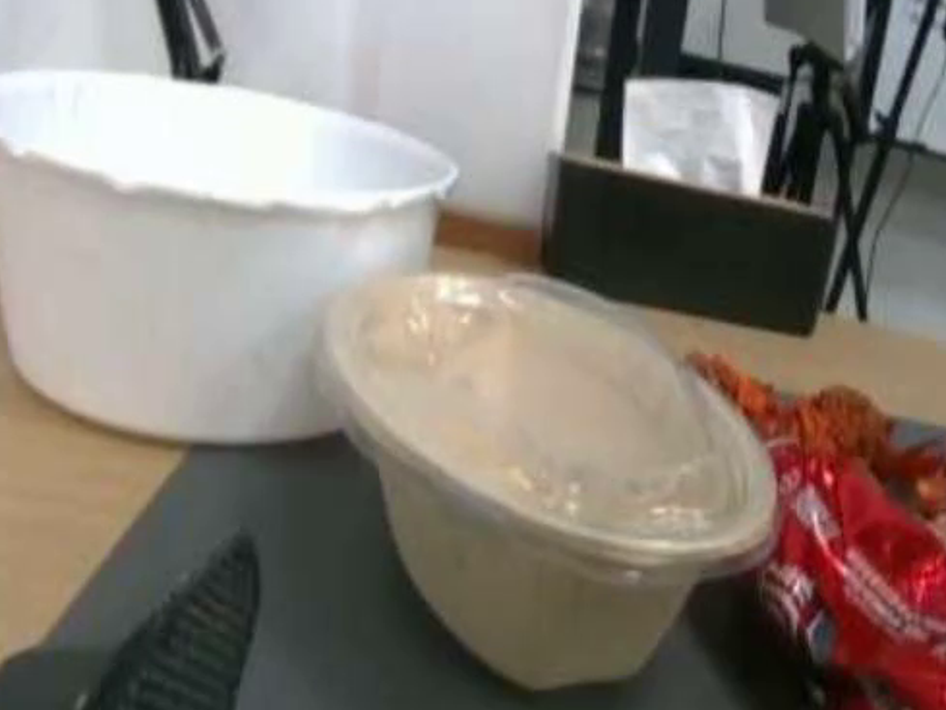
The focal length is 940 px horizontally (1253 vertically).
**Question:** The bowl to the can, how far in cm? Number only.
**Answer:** 12.7

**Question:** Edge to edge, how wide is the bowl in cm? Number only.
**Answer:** 17.2

